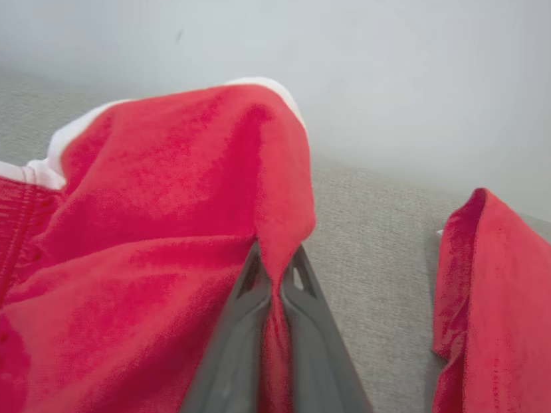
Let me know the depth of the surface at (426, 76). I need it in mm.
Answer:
Approx. 347 mm
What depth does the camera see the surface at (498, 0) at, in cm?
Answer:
Approx. 29.3 cm
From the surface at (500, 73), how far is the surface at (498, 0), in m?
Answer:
Approx. 0.065 m
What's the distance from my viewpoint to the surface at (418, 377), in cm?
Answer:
Approx. 14.0 cm
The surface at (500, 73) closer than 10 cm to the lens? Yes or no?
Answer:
No
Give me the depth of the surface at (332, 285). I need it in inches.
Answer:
Approx. 6.6 in
